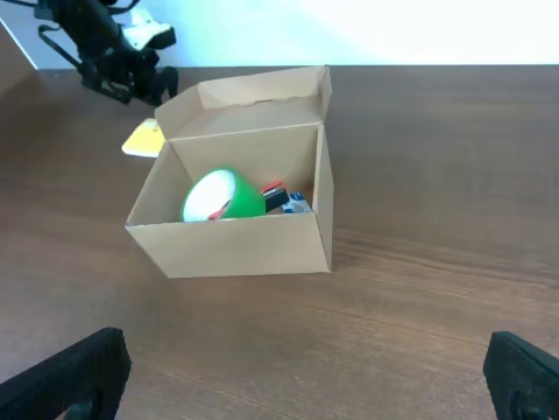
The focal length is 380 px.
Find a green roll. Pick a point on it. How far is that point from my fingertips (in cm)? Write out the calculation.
Where the fingertips would meet: at (306, 347), depth ≈ 9.5 cm
Green roll: at (224, 190), depth ≈ 41.9 cm
Ahead = object depth - fingertip depth = 41.9 - 9.5 = 32.4 cm
Right of the fingertips ≈ -9.2 cm
Down from the fingertips ≈ -5.5 cm
Straight-line distance = sqrt(ahead^2 + right^2 + down^2) = sqrt(32.4^2 + (-9.2)^2 + (-5.5)^2) = 34.1 cm
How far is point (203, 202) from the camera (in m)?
0.42
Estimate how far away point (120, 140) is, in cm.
67.1
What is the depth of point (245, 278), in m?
0.42
